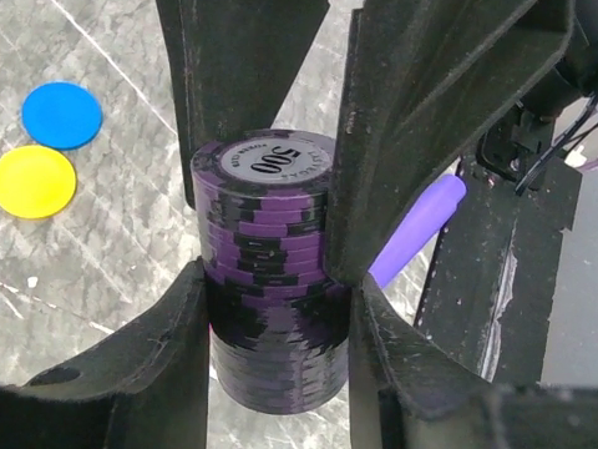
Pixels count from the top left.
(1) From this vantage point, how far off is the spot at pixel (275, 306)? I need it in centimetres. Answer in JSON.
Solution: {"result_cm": 12.6}
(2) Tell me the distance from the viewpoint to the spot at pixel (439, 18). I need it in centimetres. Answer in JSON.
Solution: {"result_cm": 10.2}
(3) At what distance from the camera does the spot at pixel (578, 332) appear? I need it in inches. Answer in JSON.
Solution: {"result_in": 18.0}
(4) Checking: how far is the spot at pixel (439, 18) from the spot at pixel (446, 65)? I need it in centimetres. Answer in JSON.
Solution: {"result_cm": 1.0}
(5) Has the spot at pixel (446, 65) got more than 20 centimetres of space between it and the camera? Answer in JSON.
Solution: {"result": false}
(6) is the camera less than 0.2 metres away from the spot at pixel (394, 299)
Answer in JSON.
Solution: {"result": false}
